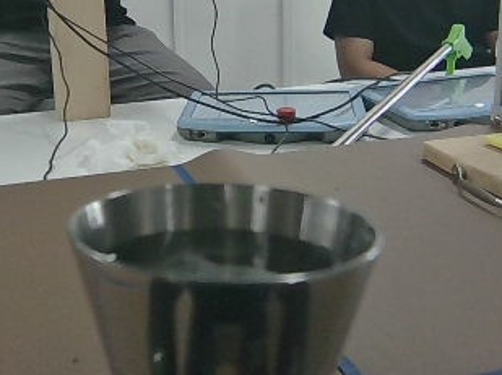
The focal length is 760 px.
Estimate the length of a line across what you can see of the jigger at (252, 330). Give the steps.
Actual size ≈ 4.8 cm
Endpoints: (98, 330), (350, 330)
Apparent size = 350 - 98 = 252 px
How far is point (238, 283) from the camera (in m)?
0.129
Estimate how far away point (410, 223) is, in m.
0.604
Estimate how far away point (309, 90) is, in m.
1.354
